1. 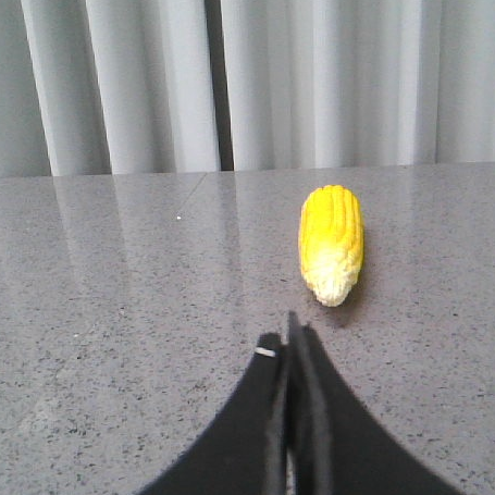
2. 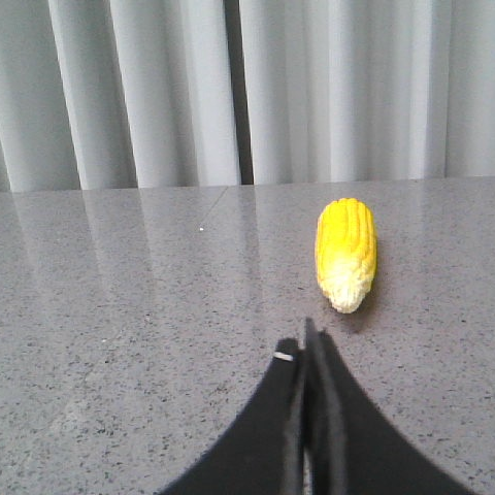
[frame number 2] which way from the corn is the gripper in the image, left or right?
left

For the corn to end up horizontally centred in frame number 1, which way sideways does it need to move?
left

